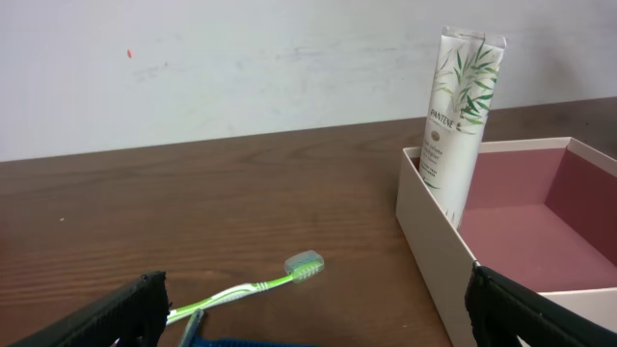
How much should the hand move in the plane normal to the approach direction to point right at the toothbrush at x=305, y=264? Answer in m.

Move the gripper 0.006 m left and 0.148 m down.

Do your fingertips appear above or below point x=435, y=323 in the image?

The fingertips appear above point x=435, y=323 in the image.

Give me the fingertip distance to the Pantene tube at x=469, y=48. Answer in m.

The Pantene tube at x=469, y=48 is 0.236 m away.

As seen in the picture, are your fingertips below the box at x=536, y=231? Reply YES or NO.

YES.

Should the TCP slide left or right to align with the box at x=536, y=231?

Right!

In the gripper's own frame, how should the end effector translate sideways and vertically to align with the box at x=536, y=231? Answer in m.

In the end effector's frame, pointing the fingers straight at the box at x=536, y=231 calls for a shift of 0.254 m right and 0.140 m down.

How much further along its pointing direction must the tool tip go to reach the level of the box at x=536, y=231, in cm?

The box at x=536, y=231: 21.6 cm.

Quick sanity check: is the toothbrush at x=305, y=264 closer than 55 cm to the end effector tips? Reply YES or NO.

YES.

